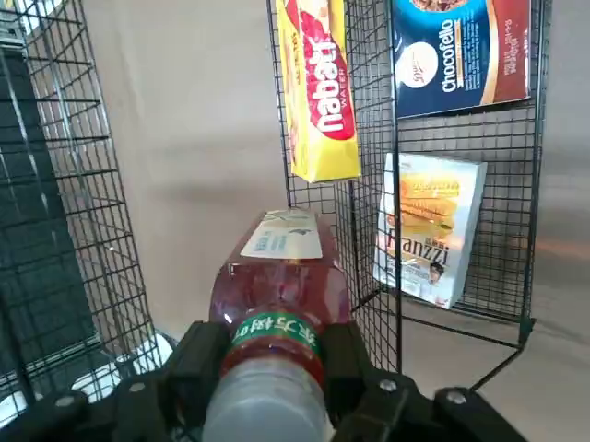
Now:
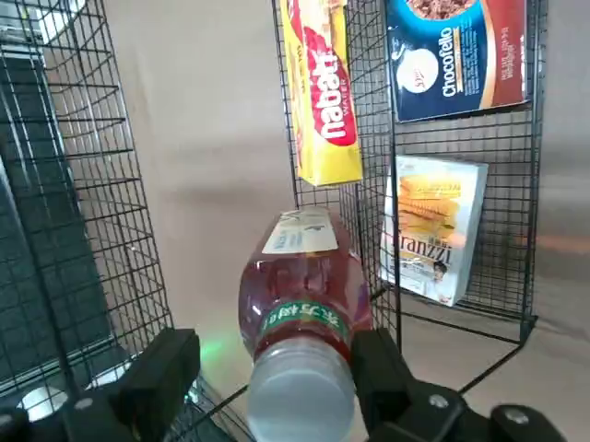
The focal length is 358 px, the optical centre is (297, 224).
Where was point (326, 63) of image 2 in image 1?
[324, 51]
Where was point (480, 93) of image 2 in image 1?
[481, 88]
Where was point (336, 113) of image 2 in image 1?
[334, 105]
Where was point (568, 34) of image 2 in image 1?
[572, 29]
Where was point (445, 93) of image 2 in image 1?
[445, 88]
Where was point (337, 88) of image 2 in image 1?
[335, 78]
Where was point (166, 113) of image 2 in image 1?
[155, 108]
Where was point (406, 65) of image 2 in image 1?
[404, 59]
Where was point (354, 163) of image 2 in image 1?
[351, 159]
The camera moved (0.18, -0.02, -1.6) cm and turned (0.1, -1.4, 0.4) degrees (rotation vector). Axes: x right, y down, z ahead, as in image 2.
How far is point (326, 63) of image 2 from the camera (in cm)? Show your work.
Match in image 1: (324, 51)
Lens distortion: small
Corrected for the turn = (324, 51) rotated by (-0.1, 1.4, -0.4) degrees = (332, 51)
Shift in y = 51 - 63 = -12 px
Pixels from centre = 51 - 224 = -173 px
Depth = (focal length * move down - pixels from centre * move ahead) / shift = (358 * (-0.02) - (-173) * (-1.6)) / (-12) = (-7.16 - 276.8) / (-12) = -283.96 / (-12) = 23.7 cm
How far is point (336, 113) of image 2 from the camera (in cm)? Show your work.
Match in image 1: (334, 105)
Lens distortion: small
Corrected for the turn = (334, 105) rotated by (-0.1, 1.4, -0.4) degrees = (342, 105)
Shift in y = 105 - 113 = -8 px, too small to triangulate
Estimated depth: about 24.3 cm
